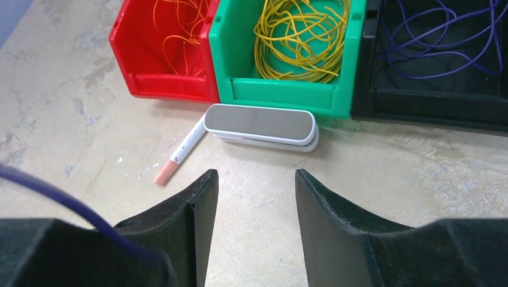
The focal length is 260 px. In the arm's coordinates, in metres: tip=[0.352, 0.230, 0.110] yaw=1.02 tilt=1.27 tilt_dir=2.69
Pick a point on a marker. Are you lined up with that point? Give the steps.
Marker: at (194, 136)
Spot straight below the gripper: (291, 200)
Offset right in the image ≈ -0.100 m
Offset up in the image ≈ 0.073 m
Image right, in the arm's axes = (cos(yaw), sin(yaw)) = (cos(1.02), sin(1.02)) = (0.523, 0.852)
Image up, in the arm's axes = (-sin(yaw), cos(yaw)) = (-0.852, 0.523)
Move = offset right × image right + offset up × image up = -0.100 × (0.523, 0.852) + 0.073 × (-0.852, 0.523) = (-0.114, -0.047) m
New position = tip + move = (0.352, 0.230) + (-0.114, -0.047) = (0.238, 0.183) m
Length of the move = √((-0.114)² + (-0.047)²) = 0.123 m
Lined up (within 0.02 m)? 0.123 ≥ 0.02, so no
